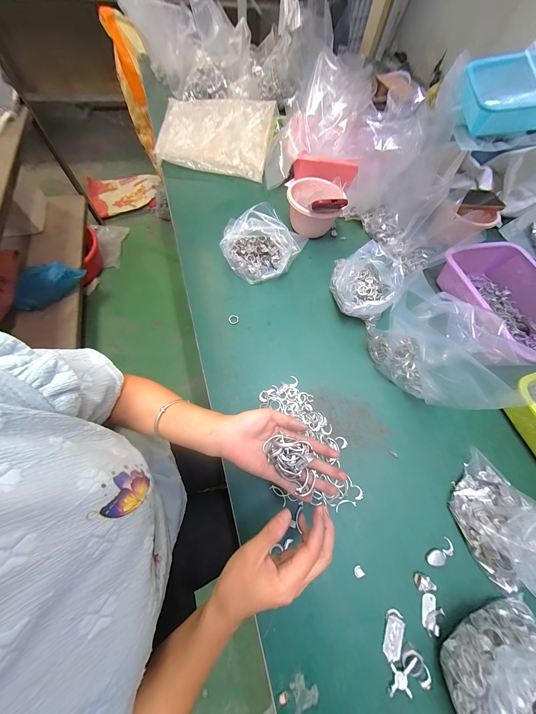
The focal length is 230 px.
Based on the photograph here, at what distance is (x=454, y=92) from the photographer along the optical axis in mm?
607

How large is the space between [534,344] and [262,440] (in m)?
0.676

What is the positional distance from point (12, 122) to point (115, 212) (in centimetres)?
73.5

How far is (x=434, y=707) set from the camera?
276mm

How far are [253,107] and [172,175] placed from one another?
0.313m

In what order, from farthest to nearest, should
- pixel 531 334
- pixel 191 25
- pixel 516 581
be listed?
pixel 191 25 → pixel 531 334 → pixel 516 581

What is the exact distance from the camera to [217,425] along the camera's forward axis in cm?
30.0

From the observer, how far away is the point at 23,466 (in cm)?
16.4

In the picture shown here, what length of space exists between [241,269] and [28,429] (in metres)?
0.465

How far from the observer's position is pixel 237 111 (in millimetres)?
682

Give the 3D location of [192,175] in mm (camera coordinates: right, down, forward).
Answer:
(-226, -540, 673)

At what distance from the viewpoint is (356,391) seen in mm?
452

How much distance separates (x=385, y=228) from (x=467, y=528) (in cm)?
67.8

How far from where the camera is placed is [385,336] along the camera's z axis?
0.459 m

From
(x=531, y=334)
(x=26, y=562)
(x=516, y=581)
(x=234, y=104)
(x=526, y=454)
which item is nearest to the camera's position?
(x=26, y=562)

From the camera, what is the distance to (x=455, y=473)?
39.7cm

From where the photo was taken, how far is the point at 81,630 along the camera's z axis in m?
0.160

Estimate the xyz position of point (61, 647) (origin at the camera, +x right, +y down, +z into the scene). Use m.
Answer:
(-0.137, 0.192, 0.150)

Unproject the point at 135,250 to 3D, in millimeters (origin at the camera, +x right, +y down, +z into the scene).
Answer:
(-847, -679, 1445)

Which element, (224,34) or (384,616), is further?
(224,34)

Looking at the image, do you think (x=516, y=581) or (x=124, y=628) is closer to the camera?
(x=124, y=628)

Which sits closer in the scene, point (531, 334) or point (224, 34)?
point (531, 334)

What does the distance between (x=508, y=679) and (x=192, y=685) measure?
1.103 ft
